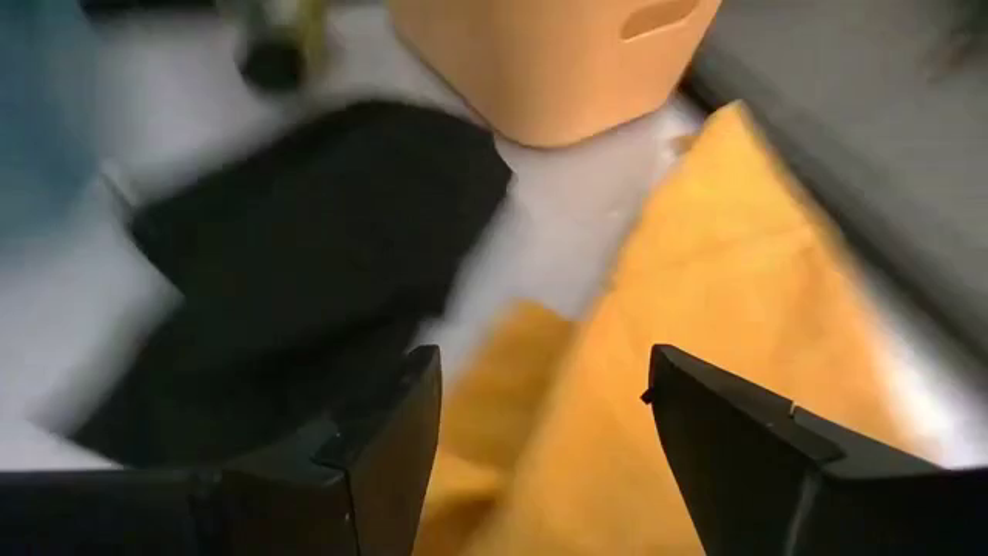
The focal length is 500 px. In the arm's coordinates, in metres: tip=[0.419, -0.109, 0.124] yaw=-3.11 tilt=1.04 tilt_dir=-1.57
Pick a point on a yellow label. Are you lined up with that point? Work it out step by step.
Yellow label: at (312, 31)
Where the gripper would land if lowered vertically: (523, 476)
Gap right in the image ≈ -0.155 m
Gap up in the image ≈ 0.334 m
Image right, in the arm's axes = (cos(yaw), sin(yaw)) = (cos(-3.11), sin(-3.11)) = (-1.000, -0.032)
Image up, in the arm's axes = (-sin(yaw), cos(yaw)) = (0.032, -1.000)
Move = gap right × image right + gap up × image up = -0.155 × (-1.000, -0.032) + 0.334 × (0.032, -1.000) = (0.166, -0.329) m
New position = tip + move = (0.419, -0.109) + (0.166, -0.329) = (0.585, -0.438) m
Distance to move = √(0.166² + (-0.329)²) = 0.369 m
Lined up (within 0.02 m)? 0.369 ≥ 0.02, so no
